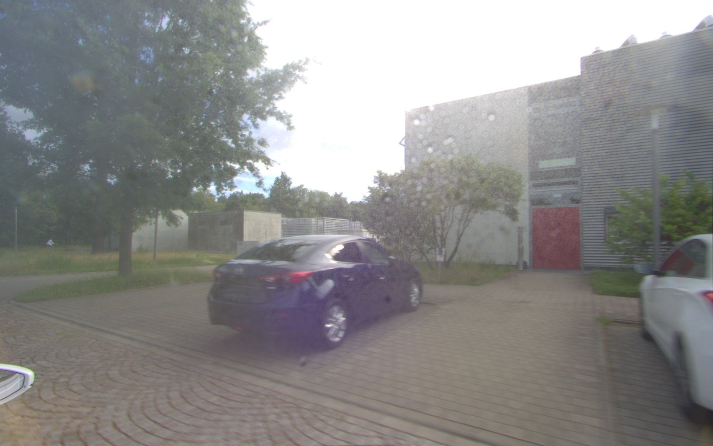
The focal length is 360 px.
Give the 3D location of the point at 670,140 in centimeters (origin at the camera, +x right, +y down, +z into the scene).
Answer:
(1166, -320, 1355)

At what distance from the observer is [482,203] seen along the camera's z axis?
1013cm

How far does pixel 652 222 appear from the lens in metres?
8.97

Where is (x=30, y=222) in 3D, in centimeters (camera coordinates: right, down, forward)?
(-3078, -71, 3438)

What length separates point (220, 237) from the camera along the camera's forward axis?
116 ft

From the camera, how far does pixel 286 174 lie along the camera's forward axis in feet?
210

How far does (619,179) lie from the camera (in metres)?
14.4

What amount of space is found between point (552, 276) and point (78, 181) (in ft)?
50.4

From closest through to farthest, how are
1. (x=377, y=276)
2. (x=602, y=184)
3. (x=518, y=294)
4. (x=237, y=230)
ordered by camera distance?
(x=377, y=276) → (x=518, y=294) → (x=602, y=184) → (x=237, y=230)

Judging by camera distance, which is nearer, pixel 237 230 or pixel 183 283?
pixel 183 283

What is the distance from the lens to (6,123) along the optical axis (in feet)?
34.7

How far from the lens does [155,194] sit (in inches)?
493

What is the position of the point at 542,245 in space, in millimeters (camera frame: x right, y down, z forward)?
(8028, 655, 15787)

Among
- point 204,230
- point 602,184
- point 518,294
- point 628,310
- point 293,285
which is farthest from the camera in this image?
point 204,230

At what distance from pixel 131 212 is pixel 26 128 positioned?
3.34 m

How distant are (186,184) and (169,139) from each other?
4068mm

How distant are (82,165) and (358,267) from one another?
30.2 feet

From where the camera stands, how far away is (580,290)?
9.33 metres

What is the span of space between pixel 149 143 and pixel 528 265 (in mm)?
14863

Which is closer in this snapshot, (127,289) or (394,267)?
(394,267)

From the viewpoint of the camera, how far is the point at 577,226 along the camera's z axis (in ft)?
49.5

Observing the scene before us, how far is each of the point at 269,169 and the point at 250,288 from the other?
29.9 ft

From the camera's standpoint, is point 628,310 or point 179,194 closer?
point 628,310
